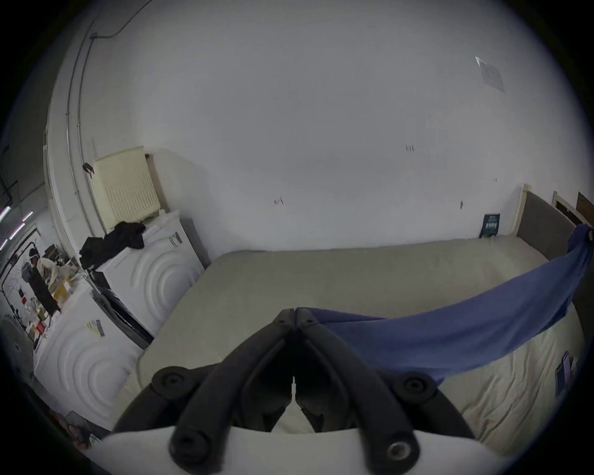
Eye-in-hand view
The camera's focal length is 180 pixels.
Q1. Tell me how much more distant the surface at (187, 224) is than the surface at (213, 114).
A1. roughly 0.391 m

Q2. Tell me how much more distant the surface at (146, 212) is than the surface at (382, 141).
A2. roughly 0.188 m

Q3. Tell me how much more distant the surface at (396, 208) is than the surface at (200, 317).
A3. roughly 0.154 m

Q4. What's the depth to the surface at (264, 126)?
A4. roughly 0.686 m

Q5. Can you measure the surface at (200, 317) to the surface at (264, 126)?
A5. roughly 0.868 m

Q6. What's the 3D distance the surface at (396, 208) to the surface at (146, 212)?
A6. roughly 1.405 m

